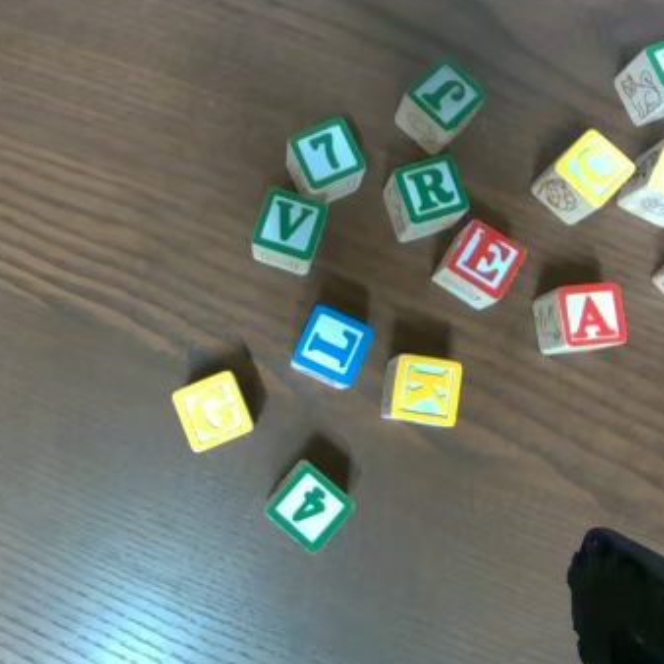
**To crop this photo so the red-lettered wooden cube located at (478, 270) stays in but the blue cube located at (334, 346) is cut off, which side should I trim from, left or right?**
left

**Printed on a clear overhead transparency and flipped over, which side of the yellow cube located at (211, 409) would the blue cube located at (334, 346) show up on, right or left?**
left

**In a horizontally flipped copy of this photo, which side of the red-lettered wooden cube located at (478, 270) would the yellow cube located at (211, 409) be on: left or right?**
right

